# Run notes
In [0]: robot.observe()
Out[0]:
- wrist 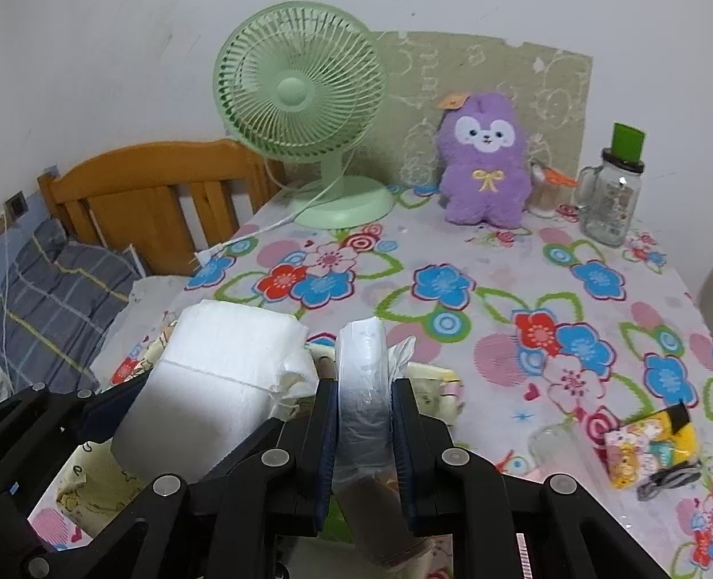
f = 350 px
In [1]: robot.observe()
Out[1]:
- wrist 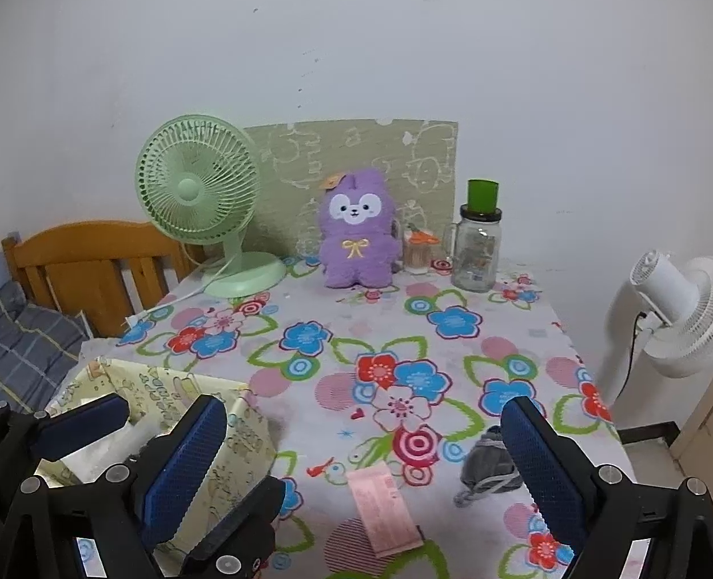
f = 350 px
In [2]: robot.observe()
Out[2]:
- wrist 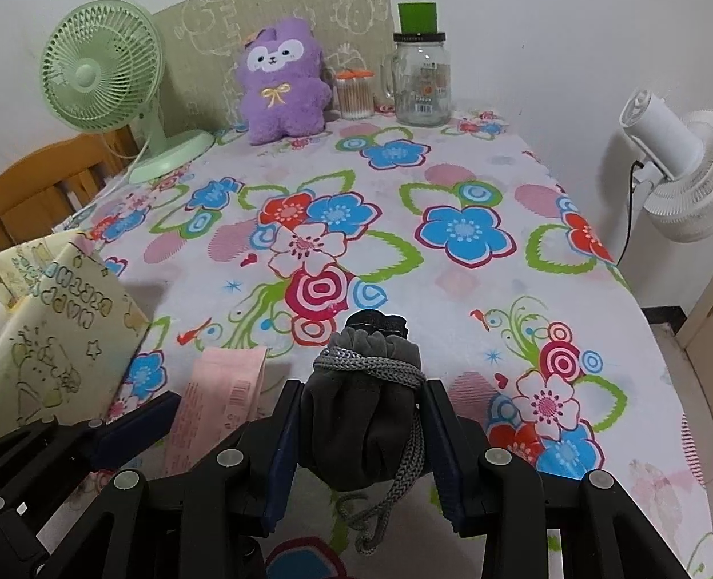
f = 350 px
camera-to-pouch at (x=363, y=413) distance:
105 millimetres
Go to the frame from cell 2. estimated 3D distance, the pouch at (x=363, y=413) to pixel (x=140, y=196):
501 millimetres
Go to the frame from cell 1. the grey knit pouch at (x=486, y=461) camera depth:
263 millimetres
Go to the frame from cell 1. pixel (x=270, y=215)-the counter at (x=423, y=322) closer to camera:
the counter at (x=423, y=322)
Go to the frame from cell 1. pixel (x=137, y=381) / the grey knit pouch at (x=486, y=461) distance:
335 millimetres
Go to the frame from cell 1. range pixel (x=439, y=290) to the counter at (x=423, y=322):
105 millimetres
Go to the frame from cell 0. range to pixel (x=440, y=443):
86 millimetres
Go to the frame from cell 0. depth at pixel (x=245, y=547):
50 millimetres
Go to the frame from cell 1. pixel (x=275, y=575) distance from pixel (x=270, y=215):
662 millimetres
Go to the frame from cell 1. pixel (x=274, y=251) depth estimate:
767 millimetres
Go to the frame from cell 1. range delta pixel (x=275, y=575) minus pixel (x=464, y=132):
-400 millimetres
